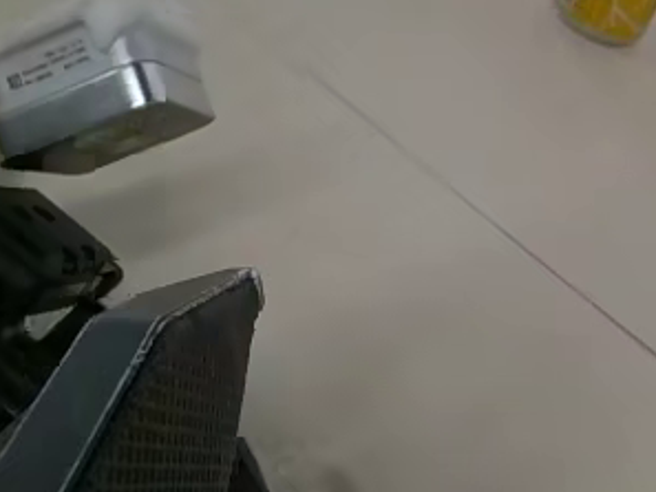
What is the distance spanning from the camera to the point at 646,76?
53.7cm

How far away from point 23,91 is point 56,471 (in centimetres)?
13.2

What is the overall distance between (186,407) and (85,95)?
0.113 metres

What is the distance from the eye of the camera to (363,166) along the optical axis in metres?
0.388

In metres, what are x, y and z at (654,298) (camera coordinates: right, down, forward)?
(0.143, 0.023, 0.372)

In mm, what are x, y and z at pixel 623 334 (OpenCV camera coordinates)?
(122, 36, 350)

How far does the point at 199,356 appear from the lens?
0.279 feet

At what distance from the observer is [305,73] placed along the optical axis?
0.430m

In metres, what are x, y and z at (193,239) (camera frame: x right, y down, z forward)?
(-0.047, -0.003, 0.324)

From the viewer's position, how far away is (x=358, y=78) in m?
0.441

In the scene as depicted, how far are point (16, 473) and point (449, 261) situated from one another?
0.300m

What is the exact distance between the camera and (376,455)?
0.903 feet

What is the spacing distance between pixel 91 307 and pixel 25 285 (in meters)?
0.028

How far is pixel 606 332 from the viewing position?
348 millimetres

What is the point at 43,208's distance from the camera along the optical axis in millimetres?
211

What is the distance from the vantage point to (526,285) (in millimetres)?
358
